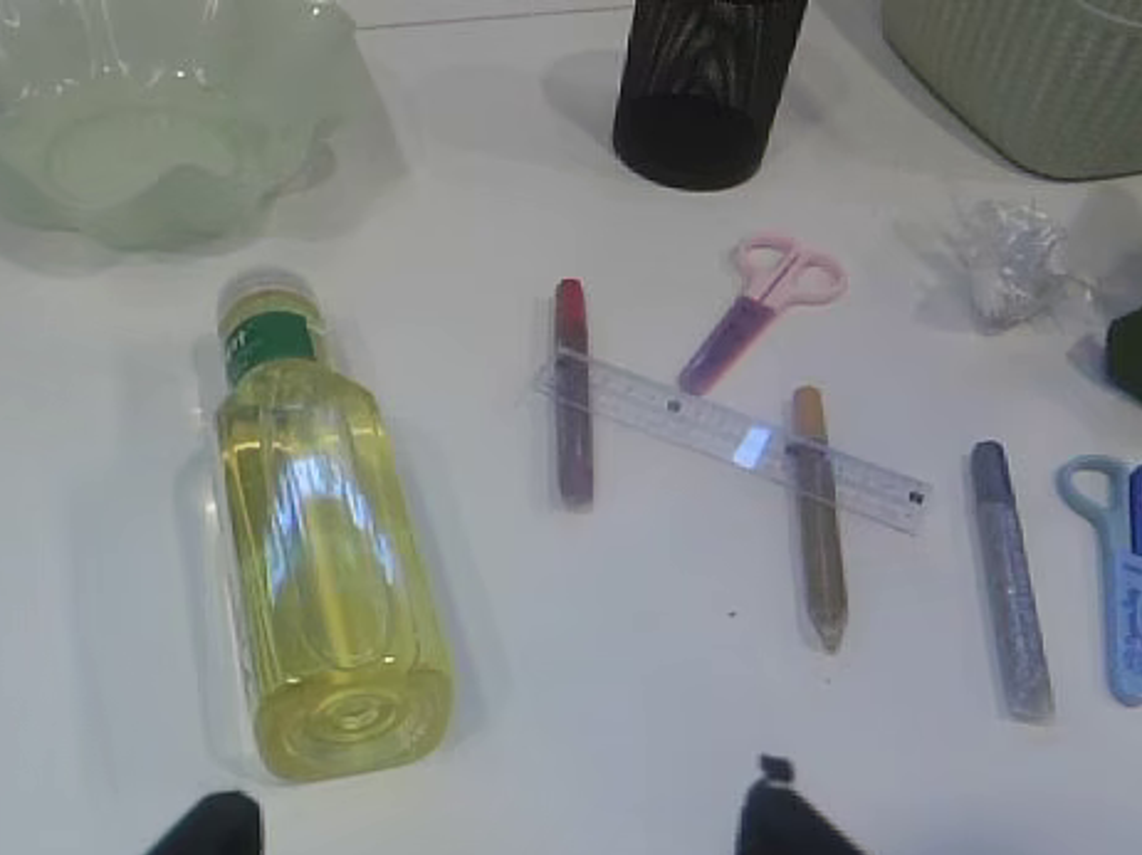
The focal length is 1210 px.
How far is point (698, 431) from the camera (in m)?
0.502
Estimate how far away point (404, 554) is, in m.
0.391
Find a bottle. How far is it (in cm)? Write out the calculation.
Location: (344, 648)
Edge pixels: (230, 535), (403, 506)
Apparent span = sqrt((403 - 230)^2 + (535 - 506)^2) = 175 px
True span: about 5.6 cm
Distance = focal length * true span / apparent span = 1210 * 5.6 / 175 = 38.7 cm
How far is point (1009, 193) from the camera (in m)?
0.636
